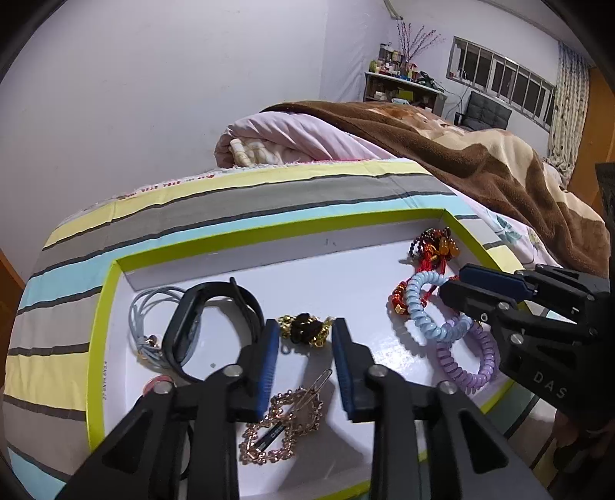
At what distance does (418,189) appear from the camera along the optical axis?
0.27 meters

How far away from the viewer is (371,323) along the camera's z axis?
144 millimetres

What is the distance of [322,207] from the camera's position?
0.745 feet

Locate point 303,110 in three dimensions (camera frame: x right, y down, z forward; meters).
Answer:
(-0.002, -0.375, 0.489)

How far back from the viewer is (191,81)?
2.510ft

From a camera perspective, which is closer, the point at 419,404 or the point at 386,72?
the point at 419,404

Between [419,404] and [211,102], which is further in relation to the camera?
[211,102]

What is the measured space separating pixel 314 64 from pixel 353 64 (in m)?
0.51

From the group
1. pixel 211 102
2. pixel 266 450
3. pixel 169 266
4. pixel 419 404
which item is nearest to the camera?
pixel 419 404

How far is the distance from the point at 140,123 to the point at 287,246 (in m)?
1.09

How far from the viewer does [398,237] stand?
195 millimetres

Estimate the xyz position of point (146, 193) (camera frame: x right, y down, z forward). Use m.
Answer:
(-0.194, -0.087, 0.234)

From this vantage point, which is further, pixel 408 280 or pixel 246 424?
pixel 408 280

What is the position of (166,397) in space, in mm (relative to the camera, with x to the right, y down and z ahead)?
(-43, 42, 56)

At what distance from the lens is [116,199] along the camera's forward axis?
0.740ft

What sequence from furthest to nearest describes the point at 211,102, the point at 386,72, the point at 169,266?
1. the point at 386,72
2. the point at 211,102
3. the point at 169,266

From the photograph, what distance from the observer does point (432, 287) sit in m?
0.16

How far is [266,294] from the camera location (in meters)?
0.15

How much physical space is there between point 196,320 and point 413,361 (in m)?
0.13

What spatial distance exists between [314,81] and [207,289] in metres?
1.76

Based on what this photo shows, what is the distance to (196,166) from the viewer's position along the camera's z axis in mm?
1092

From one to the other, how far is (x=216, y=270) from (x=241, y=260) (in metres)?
0.02
